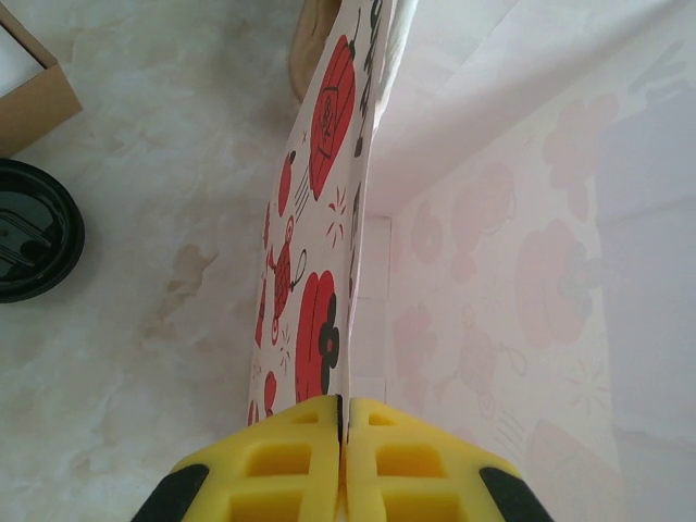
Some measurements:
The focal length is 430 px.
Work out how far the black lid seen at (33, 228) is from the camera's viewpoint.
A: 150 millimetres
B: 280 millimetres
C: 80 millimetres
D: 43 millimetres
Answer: B
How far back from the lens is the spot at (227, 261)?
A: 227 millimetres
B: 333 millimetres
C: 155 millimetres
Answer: B
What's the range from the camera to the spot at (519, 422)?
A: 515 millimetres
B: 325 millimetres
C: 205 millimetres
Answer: C
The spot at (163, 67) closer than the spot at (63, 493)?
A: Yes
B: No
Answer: B
